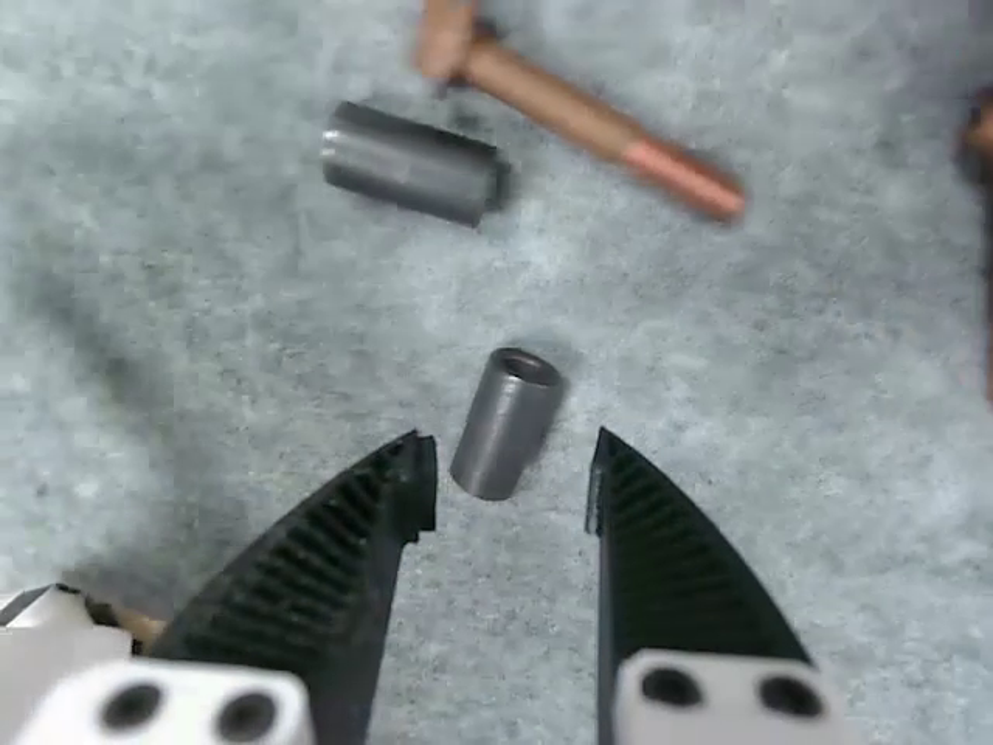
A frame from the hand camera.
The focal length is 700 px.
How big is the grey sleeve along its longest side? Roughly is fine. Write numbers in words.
Thirty-seven millimetres

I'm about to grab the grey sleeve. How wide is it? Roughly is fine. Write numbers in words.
Twenty millimetres

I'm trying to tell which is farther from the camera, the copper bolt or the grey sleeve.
The grey sleeve

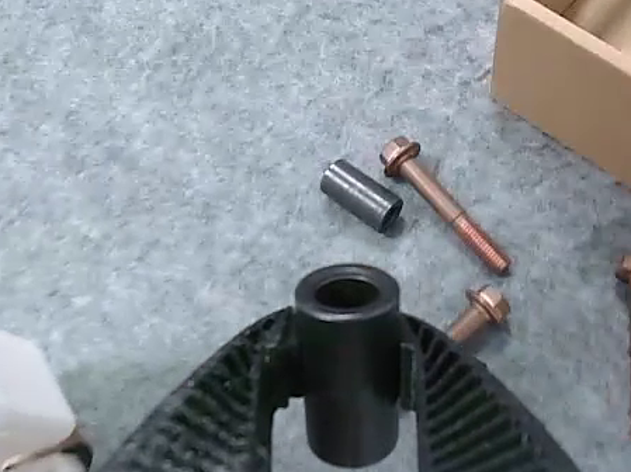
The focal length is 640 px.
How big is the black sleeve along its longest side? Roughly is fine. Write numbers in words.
Forty-three millimetres

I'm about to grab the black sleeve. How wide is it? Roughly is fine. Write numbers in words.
Twenty-one millimetres

